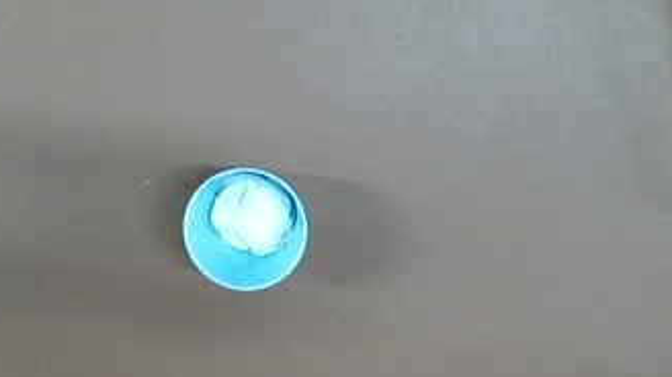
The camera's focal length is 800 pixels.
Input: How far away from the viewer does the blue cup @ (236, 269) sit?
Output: 525mm or so.
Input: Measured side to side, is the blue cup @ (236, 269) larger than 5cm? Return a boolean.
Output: True
